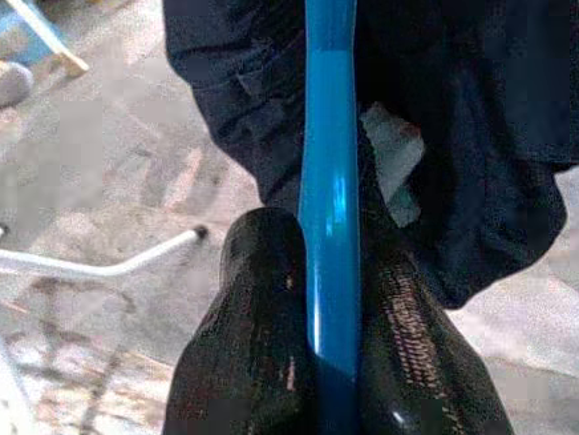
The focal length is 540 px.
1. How far away from the viewer does pixel x=290, y=256 sit, in metres?
0.078 m.
2. What is the distance between the camera and pixel x=312, y=284, in metres?
0.067 m.
3. what is distance of pixel x=20, y=398 to the camera
I need it in metres.
0.793 m.
